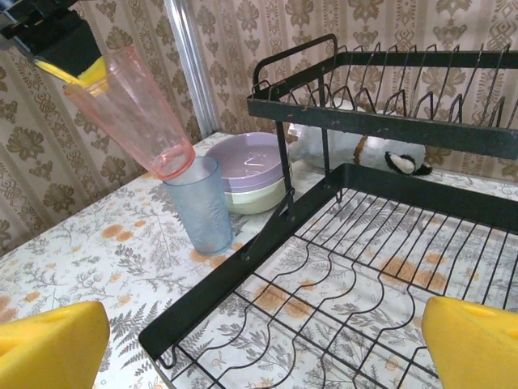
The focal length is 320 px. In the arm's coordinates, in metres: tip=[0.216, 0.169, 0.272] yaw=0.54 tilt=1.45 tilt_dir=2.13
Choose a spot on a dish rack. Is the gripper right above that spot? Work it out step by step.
Dish rack: at (316, 305)
Where the gripper would land: below the picture
Error right in the picture ≈ 0.025 m
Error up in the picture ≈ 0.201 m
Picture right, in the arm's axes = (cos(yaw), sin(yaw)) = (cos(0.54), sin(0.54)) = (0.858, 0.514)
Picture up, in the arm's axes = (-sin(yaw), cos(yaw)) = (-0.514, 0.858)
Move = error right * picture right + error up * picture up = 0.025 * (0.858, 0.514) + 0.201 * (-0.514, 0.858) = (-0.082, 0.185) m
New position = tip + move = (0.216, 0.169) + (-0.082, 0.185) = (0.134, 0.354) m
Length of the move = sqrt((-0.082)^2 + 0.185^2) = 0.202 m
Lined up (within 0.02 m)? 0.202 >= 0.02, so no
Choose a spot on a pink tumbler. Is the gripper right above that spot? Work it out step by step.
Pink tumbler: at (125, 103)
Where the gripper would land: below the picture
Error right in the picture ≈ -0.137 m
Error up in the picture ≈ 0.261 m
Picture right, in the arm's axes = (cos(yaw), sin(yaw)) = (cos(0.54), sin(0.54)) = (0.858, 0.514)
Picture up, in the arm's axes = (-sin(yaw), cos(yaw)) = (-0.514, 0.858)
Move = error right * picture right + error up * picture up = -0.137 * (0.858, 0.514) + 0.261 * (-0.514, 0.858) = (-0.252, 0.154) m
New position = tip + move = (0.216, 0.169) + (-0.252, 0.154) = (-0.036, 0.323) m
Length of the move = sqrt((-0.252)^2 + 0.154^2) = 0.295 m
Lined up (within 0.02 m)? 0.295 >= 0.02, so no
